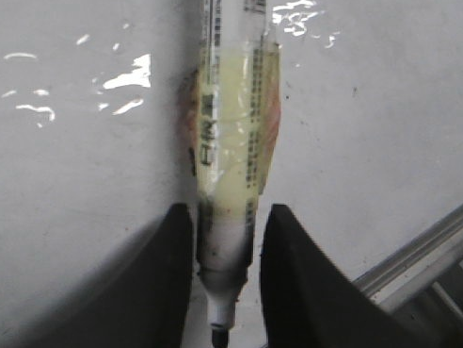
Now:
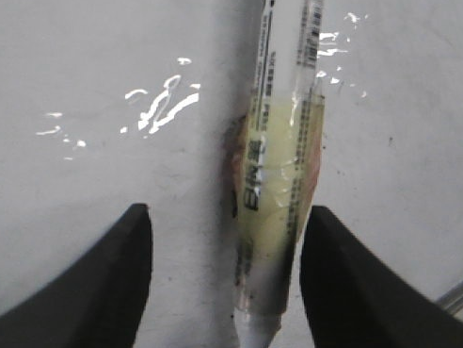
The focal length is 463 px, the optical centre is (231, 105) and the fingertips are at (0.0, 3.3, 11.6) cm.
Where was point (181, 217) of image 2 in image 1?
[137, 166]
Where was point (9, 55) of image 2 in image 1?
out of view
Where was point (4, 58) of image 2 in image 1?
out of view
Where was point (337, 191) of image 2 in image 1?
[300, 142]
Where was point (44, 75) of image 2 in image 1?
out of view
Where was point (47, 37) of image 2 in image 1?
out of view
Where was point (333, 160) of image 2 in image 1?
[296, 110]
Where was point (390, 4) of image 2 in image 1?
out of view
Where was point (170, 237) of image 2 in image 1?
[125, 186]
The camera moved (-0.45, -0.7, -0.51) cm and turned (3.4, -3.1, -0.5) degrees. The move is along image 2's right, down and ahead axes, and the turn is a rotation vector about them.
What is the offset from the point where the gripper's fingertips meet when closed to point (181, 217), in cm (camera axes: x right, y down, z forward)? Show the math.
Same point in image 1: (137, 166)
Lens distortion: small
With the camera's turn undone = (137, 166) rotated by (-3.4, 3.1, 0.5) degrees = (161, 193)
Disparity in y = 193 - 217 = -24 px
Pixels from centre = 193 - 105 = 88 px
Depth = (focal length * move down - pixels from centre * move ahead) / disparity = (463 * (-0.7) - 88 * (-0.51)) / (-24) = (-324.1 - (-44.88)) / (-24) = -279.22 / (-24) = 11.6 cm
Right of the camera = (x - centre x) * depth / focal length = (181 - 231) * 11.6 / 463 = -1.3 cm
Down from the camera = (y - centre y) * depth / focal length = (217 - 105) * 11.6 / 463 = 2.8 cm
From the fingertips = (right, down, depth) - fingertips = (-1.3, 2.8, 11.6) - (0.0, 3.3, 11.6) = (-1.3, -0.5, 0.0) cm
If I closed now, would that point be between the fingertips? yes
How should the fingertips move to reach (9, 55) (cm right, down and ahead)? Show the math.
Same point in image 1: out of view, so can't triangulate
Depth by eye ~ 10.5 cm
Right of the camera = (x - centre x) * depth / focal length = (9 - 231) * 10.5 / 463 = -5.0 cm
Down from the camera = (y - centre y) * depth / focal length = (55 - 105) * 10.5 / 463 = -1.1 cm
From the fingertips = (right, down, depth) - fingertips = (-5.0, -1.1, 10.5) - (0.0, 3.3, 11.6) = (-5.0, -4.4, -1.1) cm
If I closed now, would that point be between the fingertips? no
